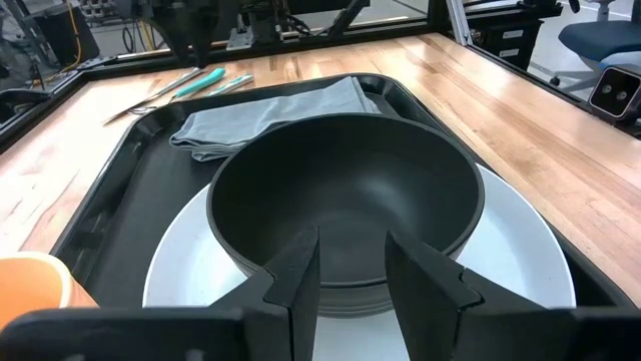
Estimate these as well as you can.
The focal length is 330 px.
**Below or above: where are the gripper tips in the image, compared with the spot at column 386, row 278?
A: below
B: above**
B

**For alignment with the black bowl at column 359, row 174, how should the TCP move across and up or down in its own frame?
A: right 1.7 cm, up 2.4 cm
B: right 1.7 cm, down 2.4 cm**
B

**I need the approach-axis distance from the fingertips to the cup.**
2.5 cm

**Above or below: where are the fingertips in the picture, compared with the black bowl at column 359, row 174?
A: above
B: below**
B

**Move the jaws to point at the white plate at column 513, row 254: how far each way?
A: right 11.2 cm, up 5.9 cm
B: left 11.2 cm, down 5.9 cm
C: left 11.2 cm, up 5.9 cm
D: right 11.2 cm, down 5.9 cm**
D

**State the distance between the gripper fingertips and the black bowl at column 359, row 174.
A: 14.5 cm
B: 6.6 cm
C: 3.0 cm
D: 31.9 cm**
A

